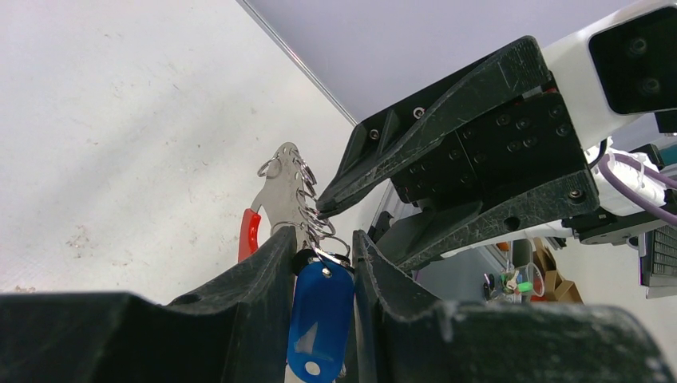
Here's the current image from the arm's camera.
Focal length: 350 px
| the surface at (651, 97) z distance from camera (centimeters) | 15.0 |
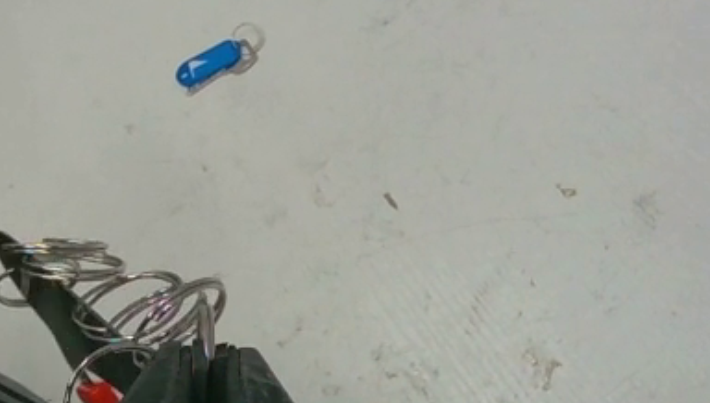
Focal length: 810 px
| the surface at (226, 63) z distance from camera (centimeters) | 53.5 |
